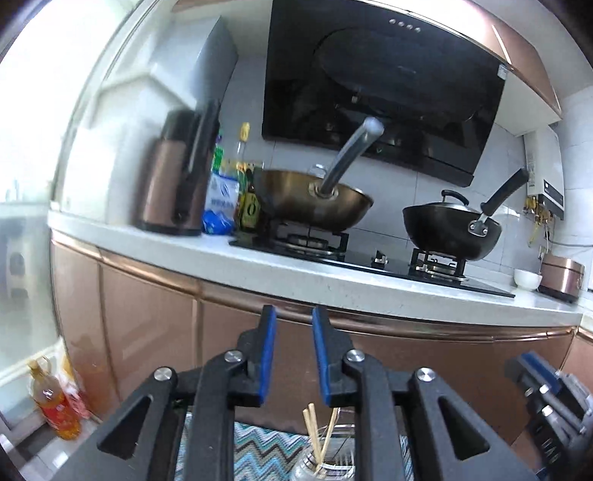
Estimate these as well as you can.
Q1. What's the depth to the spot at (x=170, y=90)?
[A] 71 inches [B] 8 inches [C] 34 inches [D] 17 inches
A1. [D] 17 inches

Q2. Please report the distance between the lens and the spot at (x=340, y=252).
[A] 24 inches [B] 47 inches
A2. [A] 24 inches

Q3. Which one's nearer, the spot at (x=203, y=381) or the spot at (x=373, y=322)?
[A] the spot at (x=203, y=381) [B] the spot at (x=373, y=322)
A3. [A] the spot at (x=203, y=381)

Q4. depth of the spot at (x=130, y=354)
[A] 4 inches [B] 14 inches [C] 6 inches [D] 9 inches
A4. [B] 14 inches

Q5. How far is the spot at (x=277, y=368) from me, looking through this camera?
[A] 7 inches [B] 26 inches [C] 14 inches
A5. [C] 14 inches

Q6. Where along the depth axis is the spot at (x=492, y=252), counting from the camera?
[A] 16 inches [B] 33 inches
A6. [B] 33 inches

